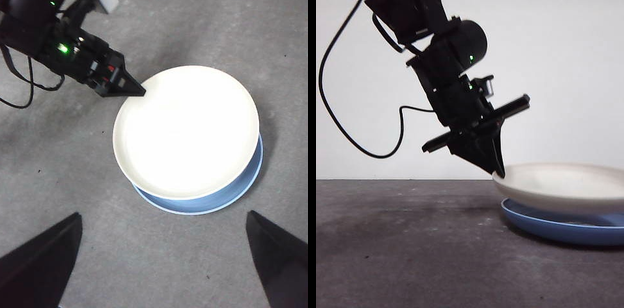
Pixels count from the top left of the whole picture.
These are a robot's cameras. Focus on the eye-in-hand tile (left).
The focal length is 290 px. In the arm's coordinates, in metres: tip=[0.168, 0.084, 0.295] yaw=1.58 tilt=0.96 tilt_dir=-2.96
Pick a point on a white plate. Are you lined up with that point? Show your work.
White plate: at (186, 129)
Going straight down, the gripper lands at: (218, 299)
Offset right in the picture ≈ -0.021 m
Offset up in the picture ≈ 0.212 m
Picture right, in the arm's axes = (cos(yaw), sin(yaw)) = (cos(1.58), sin(1.58)) = (-0.009, 1.000)
Picture up, in the arm's axes = (-sin(yaw), cos(yaw)) = (-1.000, -0.009)
Move = offset right × picture right + offset up × picture up = -0.021 × (-0.009, 1.000) + 0.212 × (-1.000, -0.009) = (-0.212, -0.023) m
New position = tip + move = (0.168, 0.084) + (-0.212, -0.023) = (-0.044, 0.061) m
Length of the move = √((-0.212)² + (-0.023)²) = 0.213 m
Lined up (within 0.02 m)? 0.213 ≥ 0.02, so no
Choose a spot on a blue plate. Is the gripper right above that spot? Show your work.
Blue plate: at (237, 184)
Going straight down, the gripper lands at: (218, 299)
Offset right in the picture ≈ 0.039 m
Offset up in the picture ≈ 0.134 m
Picture right, in the arm's axes = (cos(yaw), sin(yaw)) = (cos(1.58), sin(1.58)) = (-0.009, 1.000)
Picture up, in the arm's axes = (-sin(yaw), cos(yaw)) = (-1.000, -0.009)
Move = offset right × picture right + offset up × picture up = 0.039 × (-0.009, 1.000) + 0.134 × (-1.000, -0.009) = (-0.134, 0.038) m
New position = tip + move = (0.168, 0.084) + (-0.134, 0.038) = (0.034, 0.122) m
Length of the move = √((-0.134)² + 0.038²) = 0.139 m
Lined up (within 0.02 m)? 0.139 ≥ 0.02, so no
